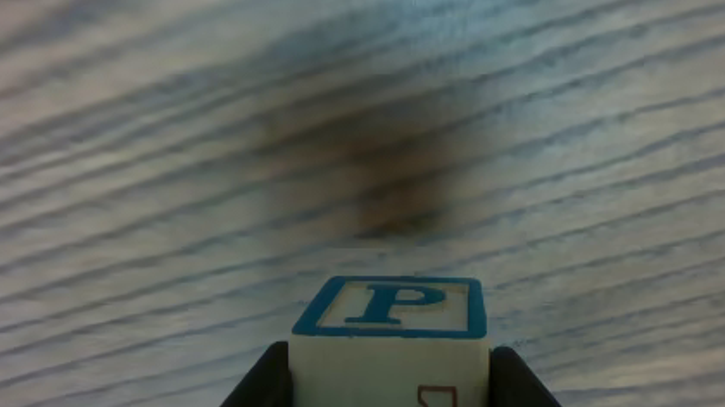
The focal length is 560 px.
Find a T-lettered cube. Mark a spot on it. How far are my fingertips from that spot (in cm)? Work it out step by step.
Where the fingertips would meet: pixel (408, 375), depth ≈ 9.5 cm
T-lettered cube: pixel (389, 354), depth ≈ 7.9 cm
Ahead = object depth - fingertip depth = 7.9 - 9.5 = -1.6 cm
Right of the fingertips ≈ -0.3 cm
Down from the fingertips ≈ -0.9 cm
Distance = sqrt(ahead^2 + right^2 + down^2) = sqrt((-1.6)^2 + (-0.3)^2 + (-0.9)^2) = 1.9 cm
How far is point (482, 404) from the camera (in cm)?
7.9
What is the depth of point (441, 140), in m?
0.142
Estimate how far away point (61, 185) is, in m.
0.141
